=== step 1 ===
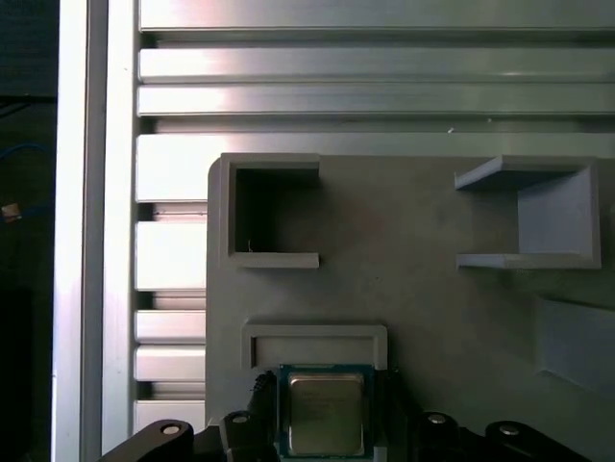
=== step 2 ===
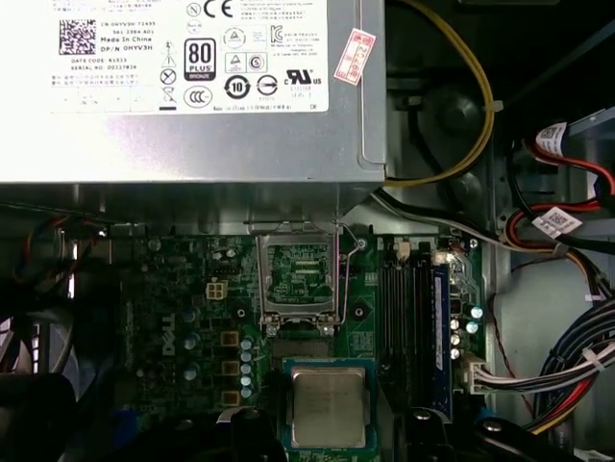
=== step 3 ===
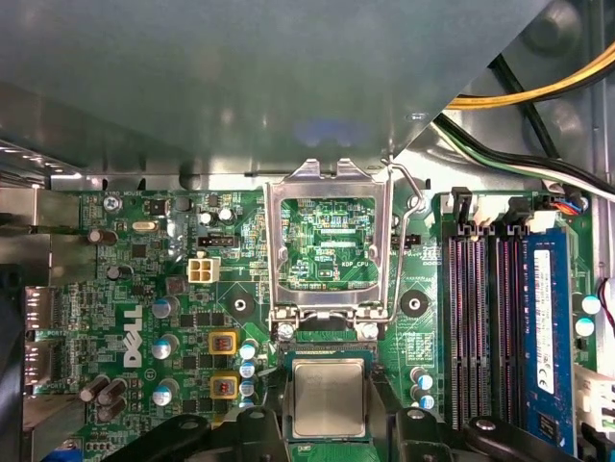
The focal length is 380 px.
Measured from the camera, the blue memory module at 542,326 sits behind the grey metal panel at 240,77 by 7 cm.
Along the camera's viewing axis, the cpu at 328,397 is 15 cm out.
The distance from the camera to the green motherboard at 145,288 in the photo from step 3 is 17 cm.
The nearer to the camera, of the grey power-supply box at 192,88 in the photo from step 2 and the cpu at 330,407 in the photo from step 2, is the grey power-supply box.
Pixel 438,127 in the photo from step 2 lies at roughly 26 cm from the camera.
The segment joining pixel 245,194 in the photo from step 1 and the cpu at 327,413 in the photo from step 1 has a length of 9 cm.
